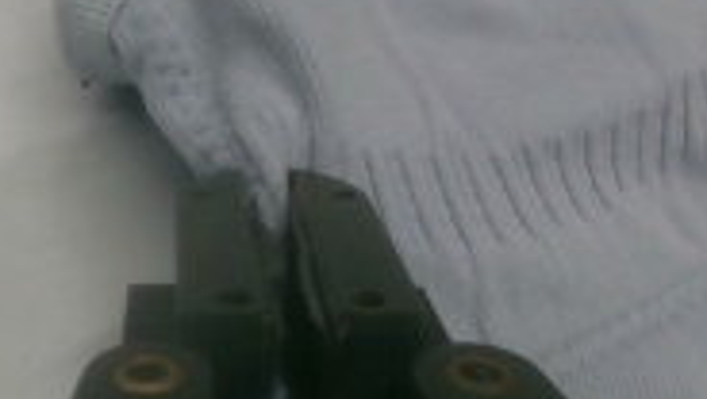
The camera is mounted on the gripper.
Operator: Estimate, in the real 3D scene, the distance from the spot at pixel (144, 163) to the spot at pixel (574, 281).
Robot: My estimate is 0.08m.
Operator: Estimate, in the real 3D scene, the distance from the spot at pixel (585, 293) to the spot at pixel (293, 205).
Robot: My estimate is 0.07m.
Operator: Estimate, in the real 3D scene, the distance from the spot at pixel (609, 278) to the spot at pixel (470, 262).
Robot: My estimate is 0.03m.
Operator: the depth at the spot at pixel (144, 163)?
Robot: About 0.13m from the camera.
Operator: Can you tell me which is farther away, the spot at pixel (293, 205) or the spot at pixel (585, 293)?
Robot: the spot at pixel (585, 293)
Operator: What distance separates the spot at pixel (574, 281) from the camera?
Robot: Roughly 0.15m.
